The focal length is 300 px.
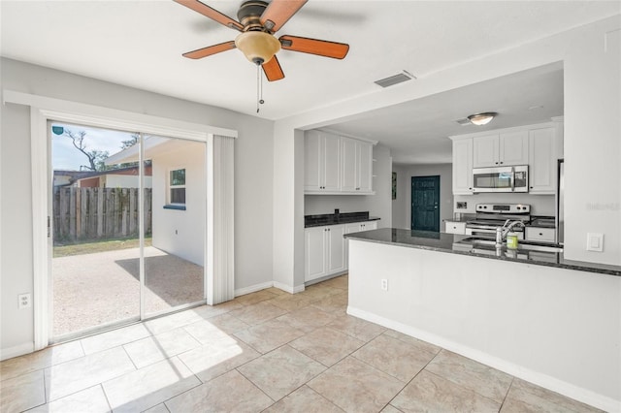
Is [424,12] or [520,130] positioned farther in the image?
[520,130]

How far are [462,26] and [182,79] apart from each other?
2.38 metres

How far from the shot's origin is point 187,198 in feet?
12.2

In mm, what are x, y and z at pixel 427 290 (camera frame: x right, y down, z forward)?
(1099, 789, 2799)

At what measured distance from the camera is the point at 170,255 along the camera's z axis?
3.55m

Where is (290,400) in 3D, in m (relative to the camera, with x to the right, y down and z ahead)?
(-0.13, 1.30, 1.99)

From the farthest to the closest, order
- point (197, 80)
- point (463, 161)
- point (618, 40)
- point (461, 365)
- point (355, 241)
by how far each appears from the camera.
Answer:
point (463, 161) > point (355, 241) > point (197, 80) > point (461, 365) > point (618, 40)

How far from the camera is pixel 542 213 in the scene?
4.72 m

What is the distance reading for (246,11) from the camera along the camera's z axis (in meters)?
1.72

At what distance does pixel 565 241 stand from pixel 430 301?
1.18m

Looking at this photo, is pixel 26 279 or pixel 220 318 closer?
pixel 26 279

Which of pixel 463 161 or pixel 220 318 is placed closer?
pixel 220 318

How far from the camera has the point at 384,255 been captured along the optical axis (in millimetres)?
3131

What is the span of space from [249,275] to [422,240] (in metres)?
2.39

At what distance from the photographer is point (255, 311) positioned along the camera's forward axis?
3496mm

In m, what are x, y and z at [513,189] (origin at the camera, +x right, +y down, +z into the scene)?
(3.09, -0.26, 4.53)

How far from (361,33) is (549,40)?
1.29m

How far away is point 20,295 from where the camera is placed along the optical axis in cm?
252

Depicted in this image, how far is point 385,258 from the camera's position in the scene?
312 cm

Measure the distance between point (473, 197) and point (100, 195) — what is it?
562cm

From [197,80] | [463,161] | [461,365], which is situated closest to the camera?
[461,365]

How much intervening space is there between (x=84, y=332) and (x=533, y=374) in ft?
12.8

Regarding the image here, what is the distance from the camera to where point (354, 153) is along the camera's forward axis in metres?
5.23
